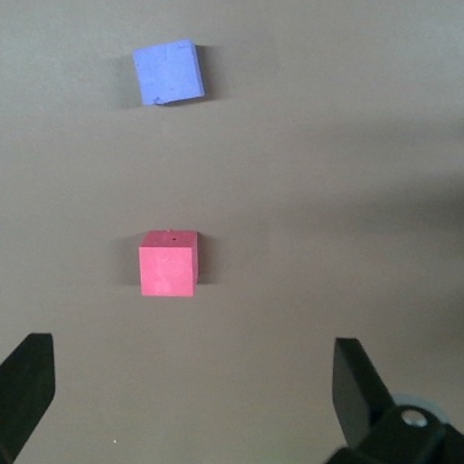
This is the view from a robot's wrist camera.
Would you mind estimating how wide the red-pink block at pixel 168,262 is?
around 6.6 cm
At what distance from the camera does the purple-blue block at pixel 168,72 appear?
around 49.1 cm
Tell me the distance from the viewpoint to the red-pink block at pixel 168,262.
around 53.4 cm
